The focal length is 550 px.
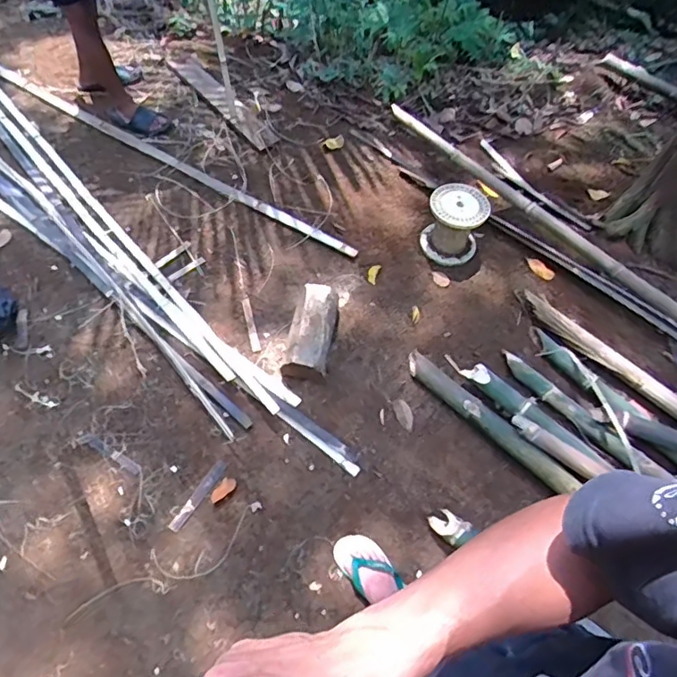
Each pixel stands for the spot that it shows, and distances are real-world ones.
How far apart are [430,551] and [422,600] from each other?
115.0 centimetres

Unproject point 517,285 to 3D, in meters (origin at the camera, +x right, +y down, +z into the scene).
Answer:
(0.592, -0.176, 1.822)

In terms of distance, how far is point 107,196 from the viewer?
6.604 feet

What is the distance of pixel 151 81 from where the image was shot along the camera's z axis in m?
2.367

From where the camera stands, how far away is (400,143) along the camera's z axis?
2.331m

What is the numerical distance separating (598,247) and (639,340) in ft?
1.135

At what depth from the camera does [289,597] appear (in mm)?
1384

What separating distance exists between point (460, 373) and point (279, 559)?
0.727 meters

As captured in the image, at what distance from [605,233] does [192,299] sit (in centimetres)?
139.8

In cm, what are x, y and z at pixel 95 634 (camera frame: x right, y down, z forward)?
(-58.8, 71.5, 133.0)

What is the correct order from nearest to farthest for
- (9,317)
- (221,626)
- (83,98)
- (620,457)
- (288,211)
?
(221,626) < (620,457) < (9,317) < (288,211) < (83,98)

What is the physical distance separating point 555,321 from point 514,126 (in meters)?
1.116

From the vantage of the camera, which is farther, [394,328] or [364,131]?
[364,131]

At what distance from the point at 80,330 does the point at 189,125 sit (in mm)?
996

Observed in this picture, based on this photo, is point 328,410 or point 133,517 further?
point 328,410

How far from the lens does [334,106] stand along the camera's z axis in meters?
2.399

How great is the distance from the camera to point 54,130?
219.6 cm

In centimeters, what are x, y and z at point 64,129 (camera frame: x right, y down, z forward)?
(-109.7, -83.9, 220.6)

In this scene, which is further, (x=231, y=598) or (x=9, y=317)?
(x=9, y=317)

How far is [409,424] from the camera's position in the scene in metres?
1.605

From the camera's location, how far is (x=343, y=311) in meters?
1.810

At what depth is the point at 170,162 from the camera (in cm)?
213.3

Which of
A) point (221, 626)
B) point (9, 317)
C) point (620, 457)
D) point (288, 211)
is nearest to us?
point (221, 626)
